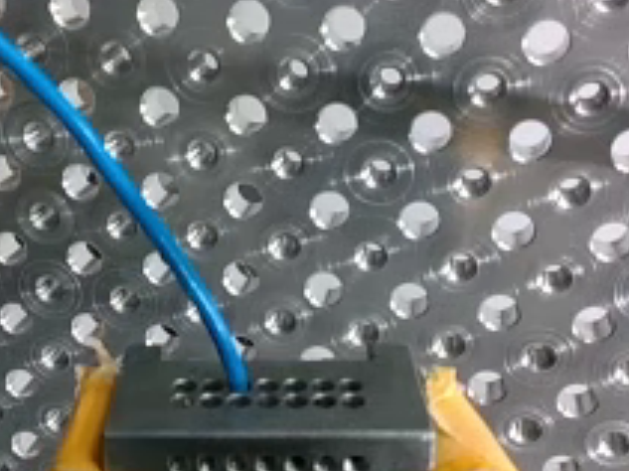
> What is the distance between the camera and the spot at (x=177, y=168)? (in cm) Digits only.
20.6
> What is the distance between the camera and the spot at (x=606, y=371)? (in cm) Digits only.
20.8
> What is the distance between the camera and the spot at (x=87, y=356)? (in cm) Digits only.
23.0
